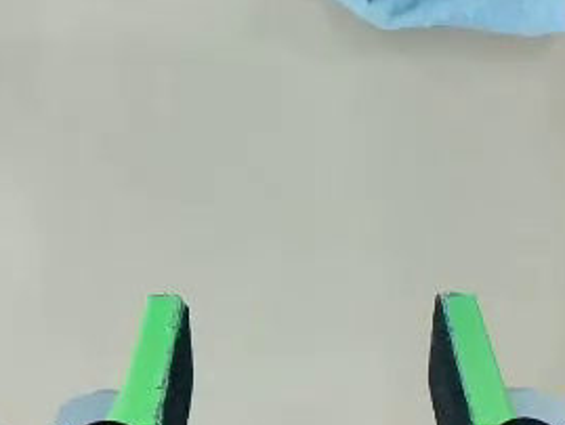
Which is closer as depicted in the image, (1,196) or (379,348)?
(379,348)

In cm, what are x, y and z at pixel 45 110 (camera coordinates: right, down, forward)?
(-17.8, -7.5, 55.1)

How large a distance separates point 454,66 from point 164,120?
204 millimetres

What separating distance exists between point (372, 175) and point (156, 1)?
0.197 meters

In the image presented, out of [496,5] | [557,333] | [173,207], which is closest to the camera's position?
[496,5]

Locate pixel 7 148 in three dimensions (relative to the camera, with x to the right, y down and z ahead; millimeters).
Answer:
(-212, -47, 561)

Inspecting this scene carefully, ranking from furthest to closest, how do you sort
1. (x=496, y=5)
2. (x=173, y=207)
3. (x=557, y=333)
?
(x=173, y=207), (x=557, y=333), (x=496, y=5)

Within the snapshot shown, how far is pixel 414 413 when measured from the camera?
1.690 feet

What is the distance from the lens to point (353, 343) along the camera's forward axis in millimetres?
519

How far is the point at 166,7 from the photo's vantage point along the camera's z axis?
524 mm

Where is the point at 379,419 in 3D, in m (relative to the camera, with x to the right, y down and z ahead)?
(0.067, 0.146, 0.520)

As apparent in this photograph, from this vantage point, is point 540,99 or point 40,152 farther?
point 40,152

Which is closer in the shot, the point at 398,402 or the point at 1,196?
the point at 398,402

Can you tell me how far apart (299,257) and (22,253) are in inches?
8.53

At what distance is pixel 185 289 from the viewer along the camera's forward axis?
0.541 meters

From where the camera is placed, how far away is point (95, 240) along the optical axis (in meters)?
0.552

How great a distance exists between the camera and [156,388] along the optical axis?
137 millimetres

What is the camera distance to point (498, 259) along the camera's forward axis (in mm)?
493

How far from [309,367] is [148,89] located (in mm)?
226

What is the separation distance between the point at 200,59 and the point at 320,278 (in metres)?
0.172

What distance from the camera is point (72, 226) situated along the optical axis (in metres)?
0.555

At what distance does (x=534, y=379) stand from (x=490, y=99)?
0.192 meters

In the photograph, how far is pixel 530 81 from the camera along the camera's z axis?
1.567ft
